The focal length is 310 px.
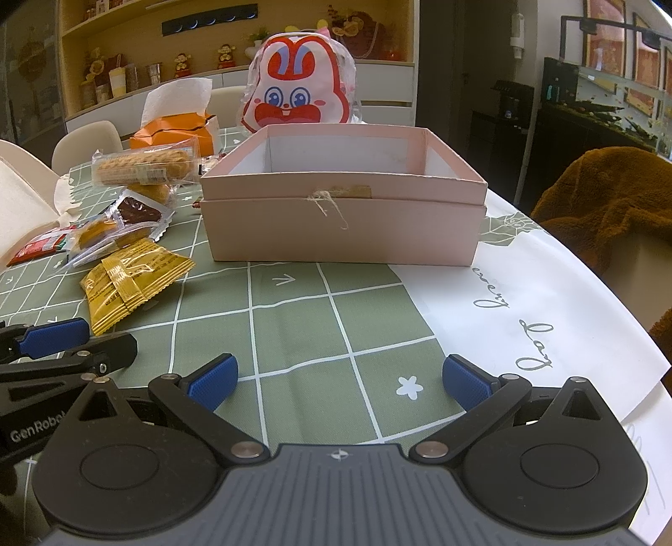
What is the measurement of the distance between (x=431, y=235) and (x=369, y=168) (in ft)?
0.65

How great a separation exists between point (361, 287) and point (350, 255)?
3.0cm

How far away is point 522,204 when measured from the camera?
2055 millimetres

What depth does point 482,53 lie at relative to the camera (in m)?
1.90

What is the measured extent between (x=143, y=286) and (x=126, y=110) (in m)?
1.39

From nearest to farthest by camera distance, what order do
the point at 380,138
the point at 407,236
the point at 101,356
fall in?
1. the point at 101,356
2. the point at 407,236
3. the point at 380,138

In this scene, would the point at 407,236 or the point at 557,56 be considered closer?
the point at 407,236

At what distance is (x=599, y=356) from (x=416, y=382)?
13.1 cm

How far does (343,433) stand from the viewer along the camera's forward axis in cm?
12.8

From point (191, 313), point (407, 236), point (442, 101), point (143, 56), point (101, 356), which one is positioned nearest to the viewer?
point (101, 356)

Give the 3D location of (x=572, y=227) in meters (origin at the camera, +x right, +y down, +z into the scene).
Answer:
(0.444, -0.106, 0.467)

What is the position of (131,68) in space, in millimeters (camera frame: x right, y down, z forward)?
(-1010, -1048, 1000)

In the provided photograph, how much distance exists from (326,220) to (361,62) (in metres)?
1.32

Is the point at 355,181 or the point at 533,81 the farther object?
the point at 533,81

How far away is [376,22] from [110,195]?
156.4 cm

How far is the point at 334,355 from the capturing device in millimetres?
162

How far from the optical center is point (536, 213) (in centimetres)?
55.4

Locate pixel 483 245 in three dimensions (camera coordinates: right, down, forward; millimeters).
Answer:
(125, -33, 249)

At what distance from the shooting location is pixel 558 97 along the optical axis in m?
1.41

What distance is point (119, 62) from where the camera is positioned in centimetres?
100.1

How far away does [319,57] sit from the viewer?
42.5 cm

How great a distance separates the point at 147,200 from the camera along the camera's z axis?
0.27 meters

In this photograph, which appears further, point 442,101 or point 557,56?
point 442,101
